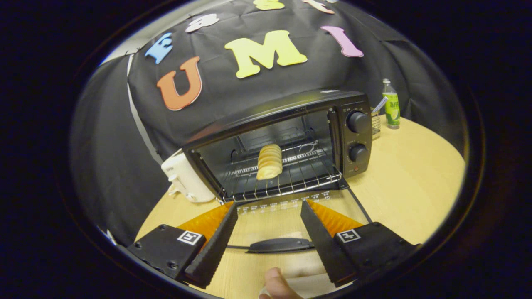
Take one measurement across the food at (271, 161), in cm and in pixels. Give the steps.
Real span ≈ 4.0 cm
Endpoints: (257, 161), (281, 161)
Apparent span = 281 - 257 = 24 px
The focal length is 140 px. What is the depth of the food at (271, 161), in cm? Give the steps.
Depth = focal length × real span / apparent span = 140 × 4.0 / 24 = 23.3 cm
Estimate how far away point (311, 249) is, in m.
0.145
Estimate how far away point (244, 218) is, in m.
0.246
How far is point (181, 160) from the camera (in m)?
0.257
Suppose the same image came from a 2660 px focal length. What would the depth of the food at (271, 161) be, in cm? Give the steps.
Depth = focal length × real span / apparent span = 2660 × 4.0 / 24 = 443.3 cm
